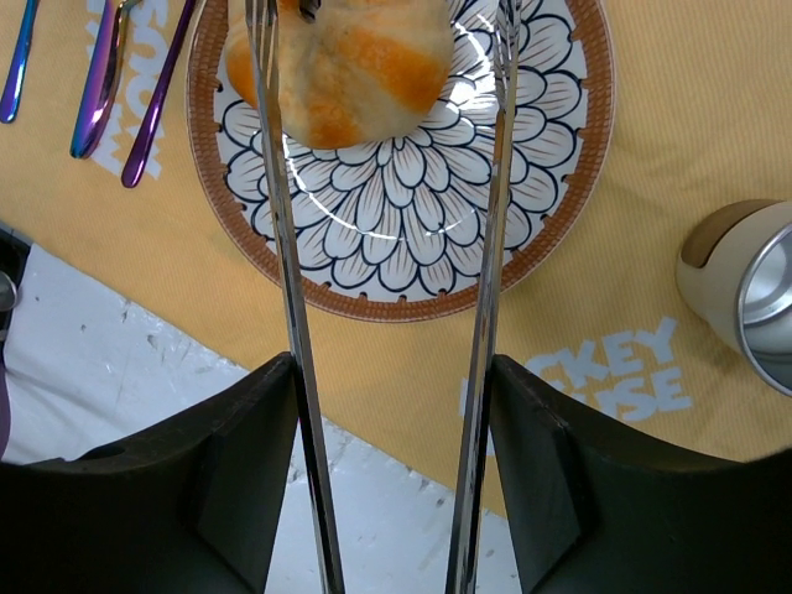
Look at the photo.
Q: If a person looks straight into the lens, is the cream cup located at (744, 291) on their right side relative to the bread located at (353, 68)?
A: no
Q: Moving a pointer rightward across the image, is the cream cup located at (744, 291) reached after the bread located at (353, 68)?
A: yes
